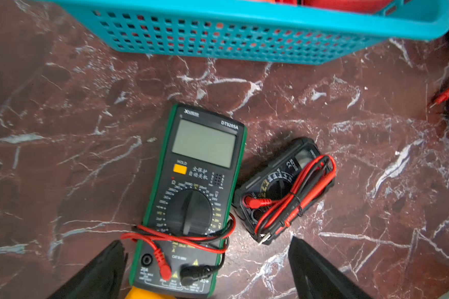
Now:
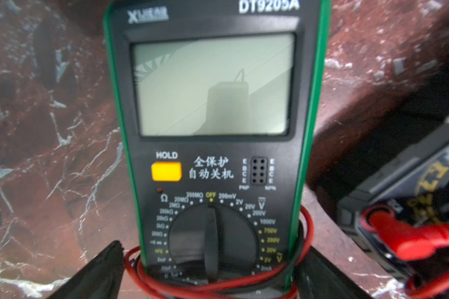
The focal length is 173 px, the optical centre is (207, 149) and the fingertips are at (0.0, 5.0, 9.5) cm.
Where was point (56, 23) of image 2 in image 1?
[130, 82]
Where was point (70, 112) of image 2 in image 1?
[112, 119]
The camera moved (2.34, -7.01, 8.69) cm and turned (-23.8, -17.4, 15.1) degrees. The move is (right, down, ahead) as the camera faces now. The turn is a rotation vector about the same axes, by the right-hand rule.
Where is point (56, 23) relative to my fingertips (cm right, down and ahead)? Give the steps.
Same point in image 1: (130, 82)
Lens distortion: small
With the camera's turn undone = (130, 82) rotated by (23.8, 17.4, -15.1) degrees = (149, 14)
Shift in x = 149 - 56 = 93 px
Pixels from centre = 149 - 207 = -58 px
Depth = (focal length * move right - pixels from centre * move ahead) / shift = (173 * 2.34 - (-58) * 8.69) / 93 = (404.82 - (-504.02)) / 93 = 908.84 / 93 = 9.8 cm
Right of the camera ≈ -8.6 cm
Down from the camera ≈ -6.7 cm
Offset = (right, down, depth) - fingertips = (-8.6, -6.7, 9.8) - (0.0, 5.0, 9.5) = (-8.6, -11.7, 0.3) cm
Between the fingers? no
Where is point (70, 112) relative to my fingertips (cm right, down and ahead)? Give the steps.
Same point in image 1: (112, 119)
Lens distortion: small
With the camera's turn undone = (112, 119) rotated by (23.8, 17.4, -15.1) degrees = (150, 65)
Shift in x = 150 - 70 = 80 px
Pixels from centre = 150 - 207 = -57 px
Depth = (focal length * move right - pixels from centre * move ahead) / shift = (173 * 2.34 - (-57) * 8.69) / 80 = (404.82 - (-495.33)) / 80 = 900.15 / 80 = 11.3 cm
Right of the camera ≈ -9.0 cm
Down from the camera ≈ -2.2 cm
Offset = (right, down, depth) - fingertips = (-9.0, -2.2, 11.3) - (0.0, 5.0, 9.5) = (-9.0, -7.2, 1.8) cm
Between the fingers? no
